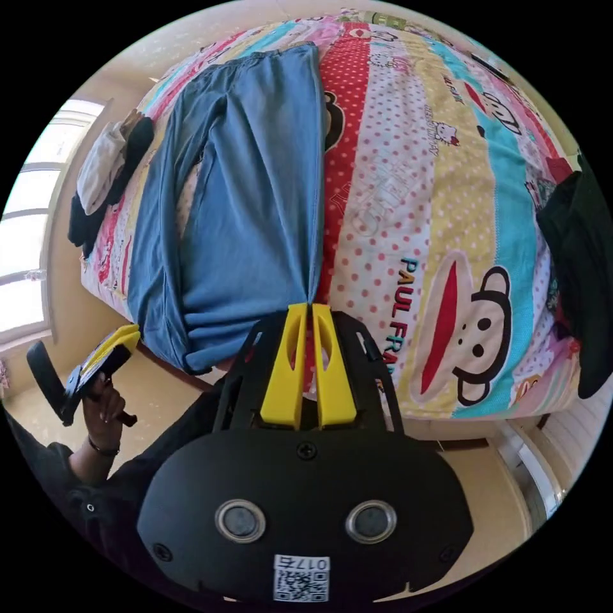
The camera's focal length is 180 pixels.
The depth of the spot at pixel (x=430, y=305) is nineteen centimetres.
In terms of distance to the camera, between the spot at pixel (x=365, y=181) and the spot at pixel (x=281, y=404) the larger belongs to the spot at pixel (x=365, y=181).
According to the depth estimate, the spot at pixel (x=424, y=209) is eighteen centimetres from the camera.
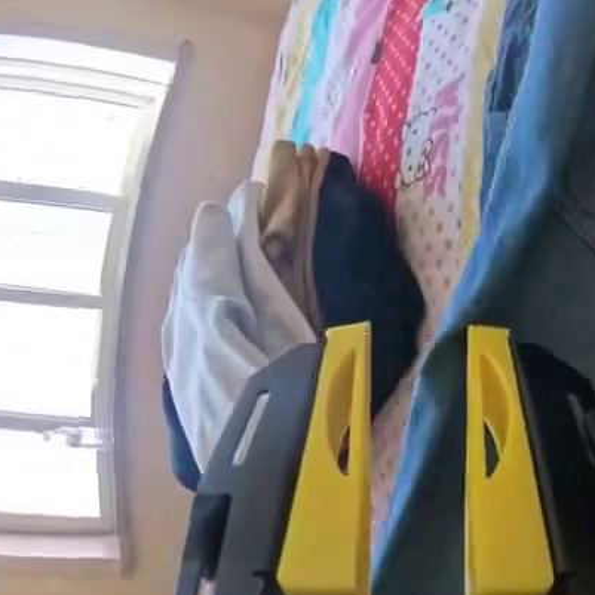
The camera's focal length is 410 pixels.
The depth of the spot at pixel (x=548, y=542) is five centimetres.
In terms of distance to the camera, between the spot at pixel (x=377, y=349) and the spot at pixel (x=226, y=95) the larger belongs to the spot at pixel (x=226, y=95).
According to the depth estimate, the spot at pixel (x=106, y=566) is one hundred thirty-three centimetres from the camera.
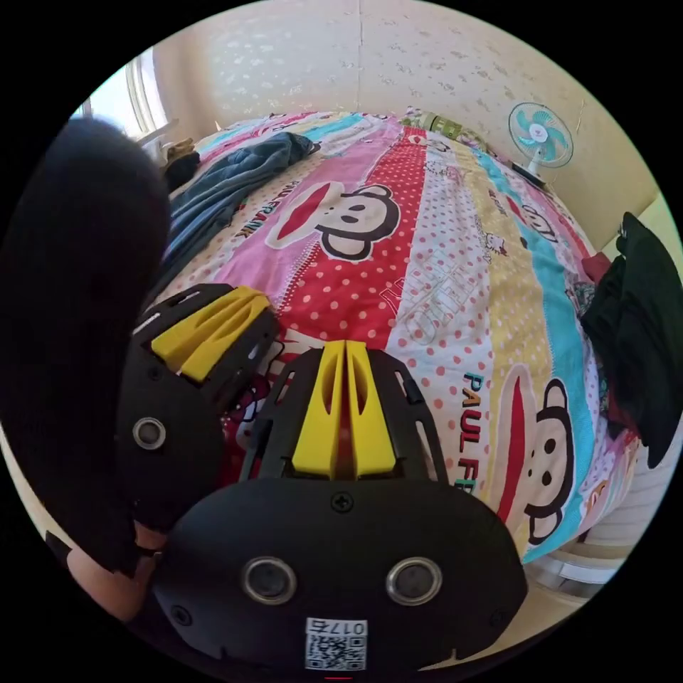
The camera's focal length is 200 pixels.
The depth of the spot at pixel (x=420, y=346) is seventeen centimetres.
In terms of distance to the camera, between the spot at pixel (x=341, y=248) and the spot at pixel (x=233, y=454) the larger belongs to the spot at pixel (x=341, y=248).
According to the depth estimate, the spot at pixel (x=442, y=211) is twenty-six centimetres from the camera.
